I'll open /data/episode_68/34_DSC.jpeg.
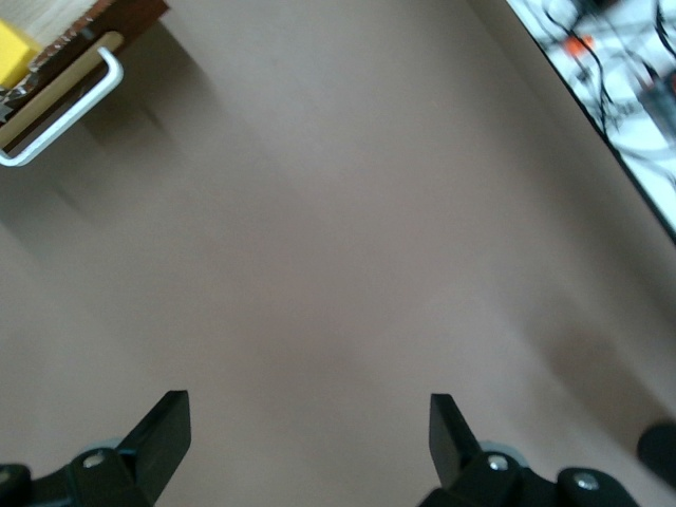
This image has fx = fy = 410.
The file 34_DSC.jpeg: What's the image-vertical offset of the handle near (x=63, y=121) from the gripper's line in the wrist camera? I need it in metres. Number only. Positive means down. -0.167
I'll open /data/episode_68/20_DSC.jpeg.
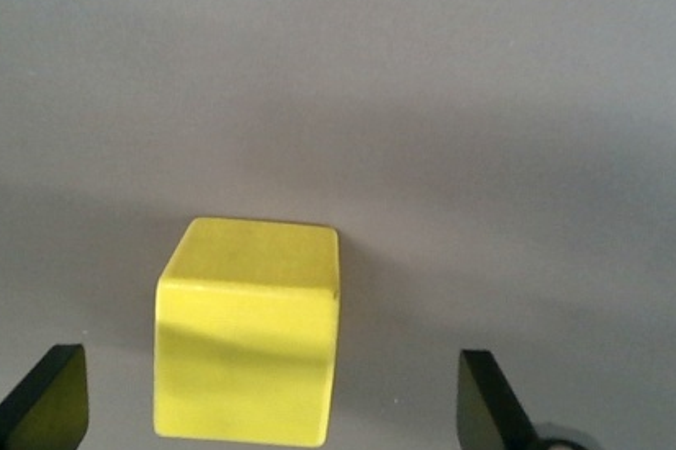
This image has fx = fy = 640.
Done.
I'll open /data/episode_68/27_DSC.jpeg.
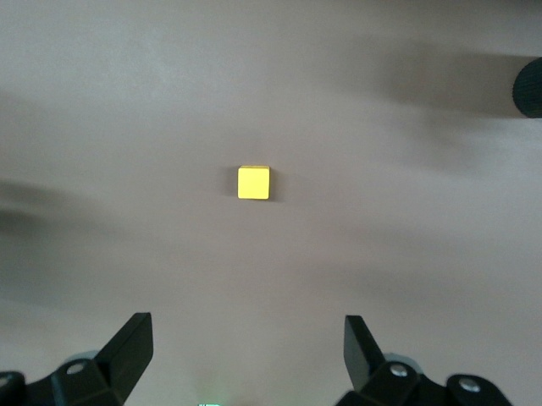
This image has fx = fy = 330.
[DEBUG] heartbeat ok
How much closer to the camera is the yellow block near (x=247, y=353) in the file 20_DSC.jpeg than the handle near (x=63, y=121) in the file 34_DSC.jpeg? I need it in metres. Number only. 0.249
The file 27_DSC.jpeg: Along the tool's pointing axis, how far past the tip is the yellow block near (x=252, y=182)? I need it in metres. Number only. 0.374
